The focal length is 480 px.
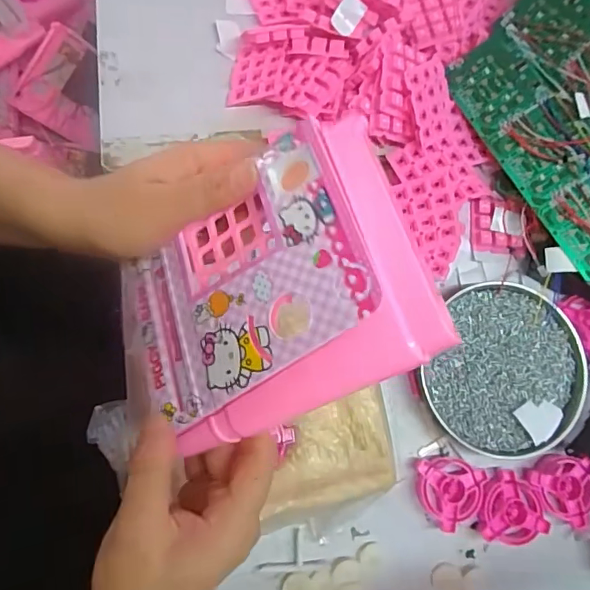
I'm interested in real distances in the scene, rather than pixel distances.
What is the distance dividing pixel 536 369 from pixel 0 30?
79.7 centimetres

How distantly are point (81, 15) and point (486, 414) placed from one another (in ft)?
2.71

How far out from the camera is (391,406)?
0.40m

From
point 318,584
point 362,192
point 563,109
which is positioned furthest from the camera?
point 563,109

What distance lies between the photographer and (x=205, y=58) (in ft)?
1.42

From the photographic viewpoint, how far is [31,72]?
0.69 metres

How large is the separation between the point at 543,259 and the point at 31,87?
0.72 meters

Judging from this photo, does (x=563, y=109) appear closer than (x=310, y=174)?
No

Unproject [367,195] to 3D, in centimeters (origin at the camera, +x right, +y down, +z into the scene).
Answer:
(3.4, -4.6, 22.5)

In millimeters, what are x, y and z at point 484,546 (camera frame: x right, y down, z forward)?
(150, 200, 385)

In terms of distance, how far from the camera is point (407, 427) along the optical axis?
396 millimetres

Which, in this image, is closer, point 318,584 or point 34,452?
point 318,584

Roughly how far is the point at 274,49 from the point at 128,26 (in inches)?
5.40

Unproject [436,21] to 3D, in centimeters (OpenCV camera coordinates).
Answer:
(12.4, -23.9, 42.3)

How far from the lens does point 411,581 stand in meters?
0.38

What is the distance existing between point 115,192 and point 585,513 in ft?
1.35

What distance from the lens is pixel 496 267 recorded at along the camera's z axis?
429 mm

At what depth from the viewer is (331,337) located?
8.45 inches

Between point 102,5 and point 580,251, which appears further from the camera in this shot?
point 102,5

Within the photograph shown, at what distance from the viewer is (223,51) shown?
0.43 m

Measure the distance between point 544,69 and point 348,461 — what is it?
1.193ft

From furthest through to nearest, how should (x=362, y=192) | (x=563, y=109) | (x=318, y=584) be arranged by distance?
(x=563, y=109) → (x=318, y=584) → (x=362, y=192)

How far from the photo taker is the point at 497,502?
0.38 meters
